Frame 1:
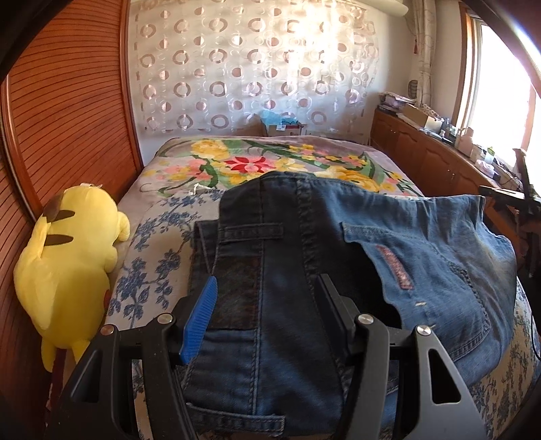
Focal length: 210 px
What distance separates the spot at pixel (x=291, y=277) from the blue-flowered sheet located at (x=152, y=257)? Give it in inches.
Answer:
~5.7 inches
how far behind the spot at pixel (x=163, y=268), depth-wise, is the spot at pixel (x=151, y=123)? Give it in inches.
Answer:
It's 55.8 inches deeper.
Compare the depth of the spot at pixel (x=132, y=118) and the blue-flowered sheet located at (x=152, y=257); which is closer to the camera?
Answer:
Going with the blue-flowered sheet located at (x=152, y=257).
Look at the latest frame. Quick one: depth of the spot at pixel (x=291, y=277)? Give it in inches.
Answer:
Around 6.4 inches.
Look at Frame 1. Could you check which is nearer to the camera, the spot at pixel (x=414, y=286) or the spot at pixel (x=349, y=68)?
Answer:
It's the spot at pixel (x=414, y=286).
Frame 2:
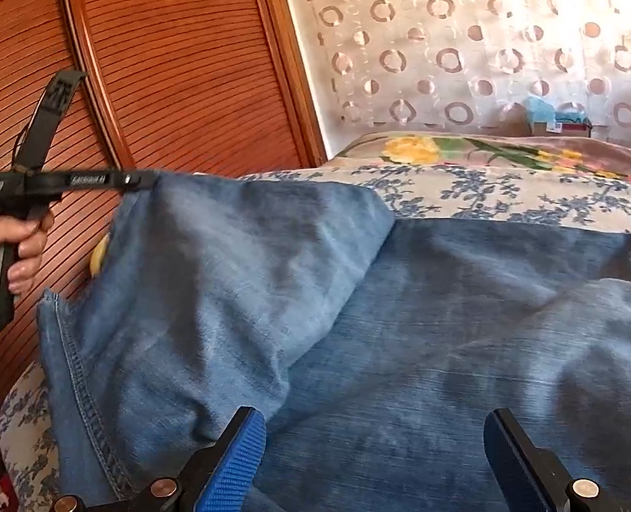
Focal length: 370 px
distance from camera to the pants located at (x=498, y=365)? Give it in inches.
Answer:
That's 5.9 inches.
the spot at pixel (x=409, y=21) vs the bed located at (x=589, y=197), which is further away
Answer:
The spot at pixel (x=409, y=21) is the farther one.
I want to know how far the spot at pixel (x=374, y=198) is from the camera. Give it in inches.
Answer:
It's roughly 10.5 inches from the lens.
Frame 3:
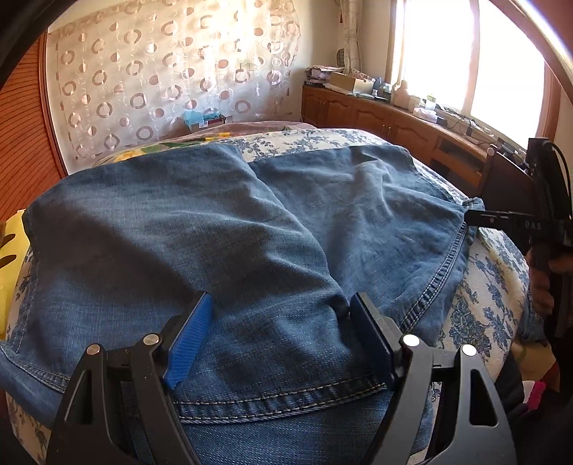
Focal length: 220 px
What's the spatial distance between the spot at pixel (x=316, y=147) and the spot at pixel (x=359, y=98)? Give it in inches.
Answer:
~59.3 inches
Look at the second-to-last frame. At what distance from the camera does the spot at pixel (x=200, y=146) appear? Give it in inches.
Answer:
Approximately 40.8 inches.
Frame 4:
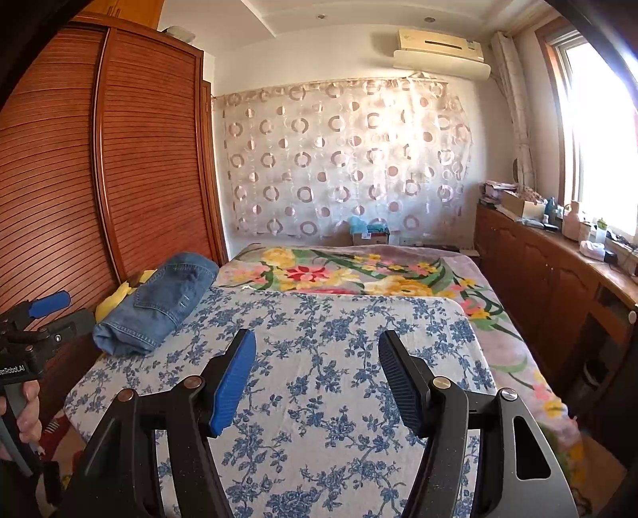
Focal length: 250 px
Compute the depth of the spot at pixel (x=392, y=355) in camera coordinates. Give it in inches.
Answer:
Approximately 3.7 inches.
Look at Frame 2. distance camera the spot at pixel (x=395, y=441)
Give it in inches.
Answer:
The depth is 5.7 inches.
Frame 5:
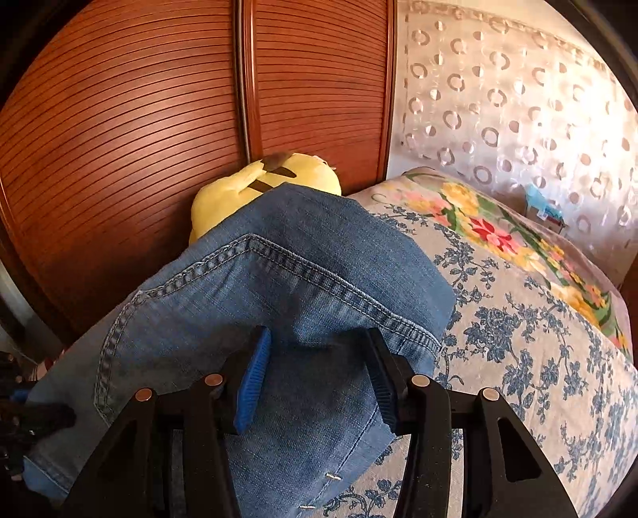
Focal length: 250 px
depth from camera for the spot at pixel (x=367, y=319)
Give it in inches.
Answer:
Approximately 4.6 inches.
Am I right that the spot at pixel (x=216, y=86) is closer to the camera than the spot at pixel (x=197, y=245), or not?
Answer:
no
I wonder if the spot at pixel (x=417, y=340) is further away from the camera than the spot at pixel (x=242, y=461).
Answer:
yes
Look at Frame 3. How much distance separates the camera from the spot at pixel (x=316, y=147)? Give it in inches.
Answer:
That's 14.0 inches.
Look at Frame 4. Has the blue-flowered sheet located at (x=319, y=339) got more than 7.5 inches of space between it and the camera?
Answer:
yes
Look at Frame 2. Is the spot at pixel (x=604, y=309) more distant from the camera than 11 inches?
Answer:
no
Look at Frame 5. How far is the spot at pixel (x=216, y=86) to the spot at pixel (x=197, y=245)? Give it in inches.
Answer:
Just about 22.6 inches.
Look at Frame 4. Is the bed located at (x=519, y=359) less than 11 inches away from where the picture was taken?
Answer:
no
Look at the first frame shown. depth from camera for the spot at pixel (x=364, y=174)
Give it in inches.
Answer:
Maybe 39.6 inches.
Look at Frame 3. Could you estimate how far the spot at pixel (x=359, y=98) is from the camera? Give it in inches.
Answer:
54.6 inches, roughly.
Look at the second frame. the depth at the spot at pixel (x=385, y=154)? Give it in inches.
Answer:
The depth is 50.3 inches.
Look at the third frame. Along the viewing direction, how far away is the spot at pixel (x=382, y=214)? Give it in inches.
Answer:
Around 8.1 inches.
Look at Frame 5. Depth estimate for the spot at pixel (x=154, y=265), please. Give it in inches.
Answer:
Somewhere near 22.9 inches.
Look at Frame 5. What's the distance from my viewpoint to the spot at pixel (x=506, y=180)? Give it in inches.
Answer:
The spot at pixel (x=506, y=180) sits about 52.8 inches away.
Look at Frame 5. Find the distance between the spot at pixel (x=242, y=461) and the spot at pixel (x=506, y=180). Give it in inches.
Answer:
Around 81.1 inches.
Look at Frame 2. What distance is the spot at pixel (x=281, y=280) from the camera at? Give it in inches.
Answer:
Somewhere near 8.4 inches.
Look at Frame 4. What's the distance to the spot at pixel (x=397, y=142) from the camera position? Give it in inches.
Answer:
Its depth is about 72.3 inches.
